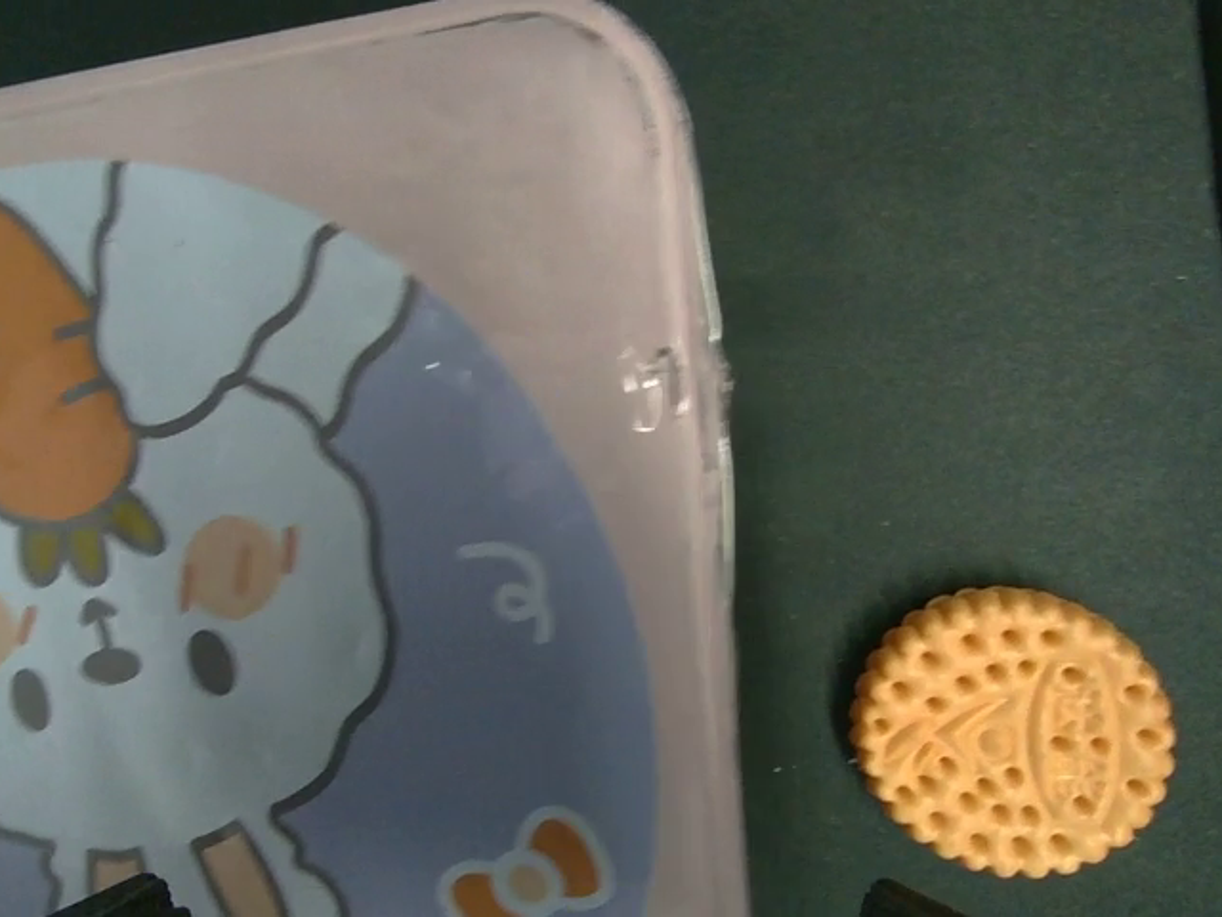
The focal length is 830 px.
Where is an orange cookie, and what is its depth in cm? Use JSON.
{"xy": [1012, 711], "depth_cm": 13.4}
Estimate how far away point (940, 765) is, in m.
0.139
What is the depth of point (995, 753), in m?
0.136
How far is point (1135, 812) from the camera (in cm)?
13.2
